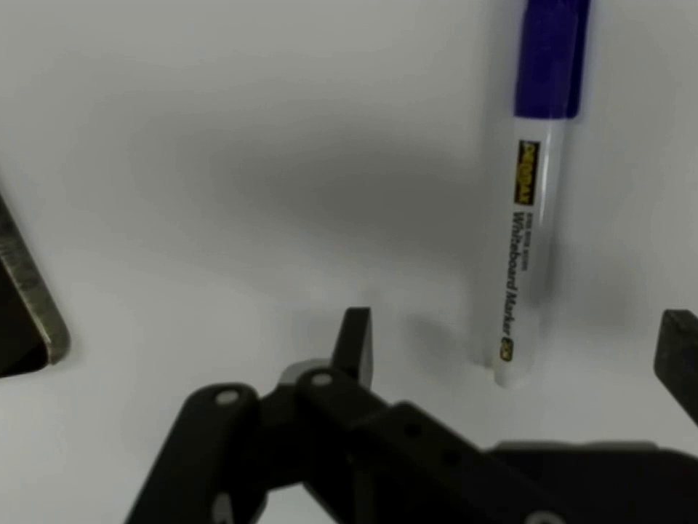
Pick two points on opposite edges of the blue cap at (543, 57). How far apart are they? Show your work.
Actual size ~ 1.9 cm
Endpoints: (520, 55), (583, 61)
Apparent size = sqrt((583 - 520)**2 + (61 - 55)**2) = 63 px
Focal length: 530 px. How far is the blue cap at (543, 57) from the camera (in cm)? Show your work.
Depth = focal length * actual size / apparent size = 530 * 1.9 / 63 = 16.0 cm
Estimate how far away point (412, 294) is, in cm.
19.1
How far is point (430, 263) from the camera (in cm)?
18.7
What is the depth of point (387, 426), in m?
0.093
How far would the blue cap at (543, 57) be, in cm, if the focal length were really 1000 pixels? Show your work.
Depth = focal length * actual size / apparent size = 1000 * 1.9 / 63 = 30.2 cm
